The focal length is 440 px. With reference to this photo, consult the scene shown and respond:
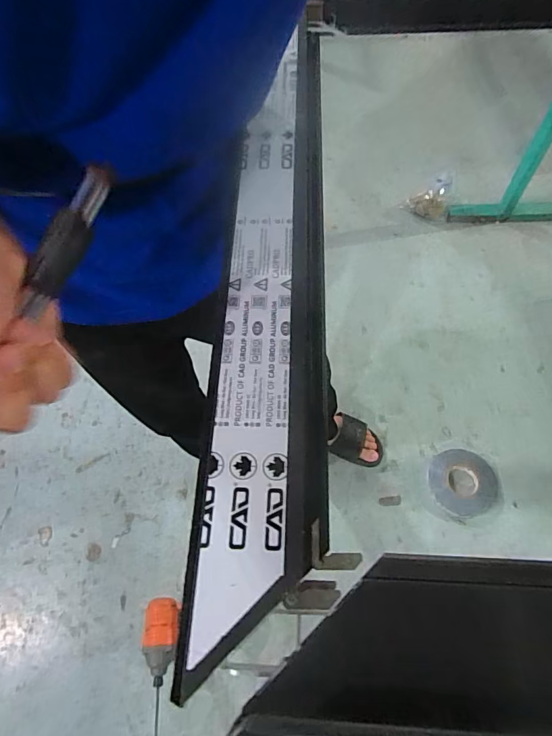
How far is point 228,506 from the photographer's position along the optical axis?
0.27 metres

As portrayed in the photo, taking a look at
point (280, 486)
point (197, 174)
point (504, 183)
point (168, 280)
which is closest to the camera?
point (280, 486)

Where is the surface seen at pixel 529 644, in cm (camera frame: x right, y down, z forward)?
(13.7, 14.9, 23.7)

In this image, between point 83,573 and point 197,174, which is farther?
point 83,573

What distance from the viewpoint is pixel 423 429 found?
4.114 ft

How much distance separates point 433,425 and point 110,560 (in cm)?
95.9

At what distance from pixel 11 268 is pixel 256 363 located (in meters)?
0.16

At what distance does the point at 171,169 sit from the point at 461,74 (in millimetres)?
2320

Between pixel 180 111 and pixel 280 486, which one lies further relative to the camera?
pixel 180 111

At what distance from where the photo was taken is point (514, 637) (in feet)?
0.79

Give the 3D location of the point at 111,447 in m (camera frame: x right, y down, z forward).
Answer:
(-0.483, 0.235, 1.287)

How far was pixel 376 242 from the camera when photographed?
159.9 cm

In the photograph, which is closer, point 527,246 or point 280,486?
point 280,486

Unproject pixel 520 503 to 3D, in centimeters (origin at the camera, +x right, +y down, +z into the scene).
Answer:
(64.0, 35.6, 114.6)

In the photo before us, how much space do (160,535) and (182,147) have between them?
1.03 m

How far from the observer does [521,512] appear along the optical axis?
1.14m

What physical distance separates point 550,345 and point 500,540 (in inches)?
25.58

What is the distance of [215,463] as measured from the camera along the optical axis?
286mm

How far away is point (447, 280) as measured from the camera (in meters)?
1.51

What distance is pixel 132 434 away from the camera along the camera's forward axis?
4.249ft

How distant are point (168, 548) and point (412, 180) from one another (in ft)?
5.10

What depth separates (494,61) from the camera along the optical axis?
2.13 m

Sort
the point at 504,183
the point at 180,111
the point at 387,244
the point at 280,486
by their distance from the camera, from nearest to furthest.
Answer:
the point at 280,486, the point at 180,111, the point at 387,244, the point at 504,183
